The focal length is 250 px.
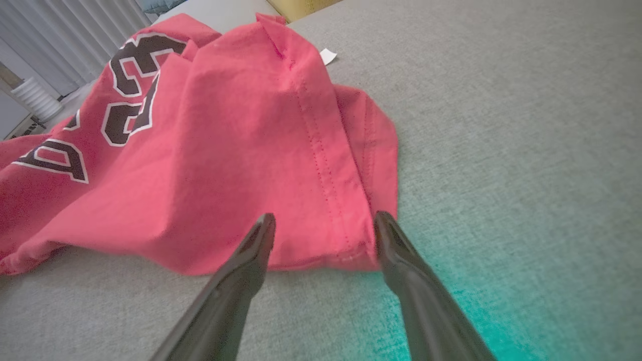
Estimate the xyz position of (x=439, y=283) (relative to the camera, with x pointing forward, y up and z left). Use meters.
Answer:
(0.072, -0.024, -0.035)

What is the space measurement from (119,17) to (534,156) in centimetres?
407.3

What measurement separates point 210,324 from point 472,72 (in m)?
0.178

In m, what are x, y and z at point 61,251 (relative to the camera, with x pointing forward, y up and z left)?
(0.161, -0.035, 0.177)

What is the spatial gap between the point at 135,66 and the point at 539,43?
28.1 cm

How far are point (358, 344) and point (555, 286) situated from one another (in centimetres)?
7.1

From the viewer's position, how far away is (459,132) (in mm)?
122

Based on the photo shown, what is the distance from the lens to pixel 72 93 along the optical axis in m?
2.917

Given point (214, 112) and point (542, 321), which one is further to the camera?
point (214, 112)

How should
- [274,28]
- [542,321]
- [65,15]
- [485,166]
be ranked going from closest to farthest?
[542,321]
[485,166]
[274,28]
[65,15]

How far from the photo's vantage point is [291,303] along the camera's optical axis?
0.336ft

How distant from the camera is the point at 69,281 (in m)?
0.143

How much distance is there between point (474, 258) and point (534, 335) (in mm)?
29

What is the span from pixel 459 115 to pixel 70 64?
14.492 feet

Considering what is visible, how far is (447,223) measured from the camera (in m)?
0.102

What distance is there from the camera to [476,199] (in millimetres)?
103

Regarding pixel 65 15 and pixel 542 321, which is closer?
pixel 542 321

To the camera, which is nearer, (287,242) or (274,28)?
(287,242)

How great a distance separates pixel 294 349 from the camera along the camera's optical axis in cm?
9.4

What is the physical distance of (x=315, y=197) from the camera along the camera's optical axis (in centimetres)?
11.4

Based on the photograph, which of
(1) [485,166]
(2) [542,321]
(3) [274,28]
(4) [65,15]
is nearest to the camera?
(2) [542,321]

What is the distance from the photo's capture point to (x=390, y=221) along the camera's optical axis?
0.096 meters

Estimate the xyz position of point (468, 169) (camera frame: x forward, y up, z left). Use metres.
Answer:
(0.111, 0.014, -0.066)
